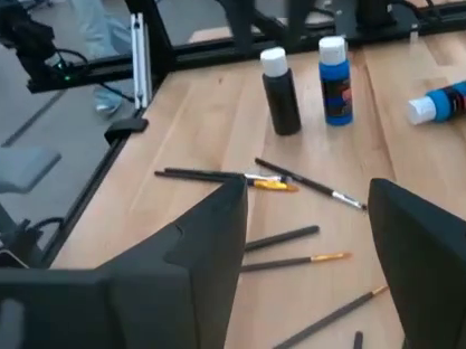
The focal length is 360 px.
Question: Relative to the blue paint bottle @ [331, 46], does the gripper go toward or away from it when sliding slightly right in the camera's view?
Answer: toward

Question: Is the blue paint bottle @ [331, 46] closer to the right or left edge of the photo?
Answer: right

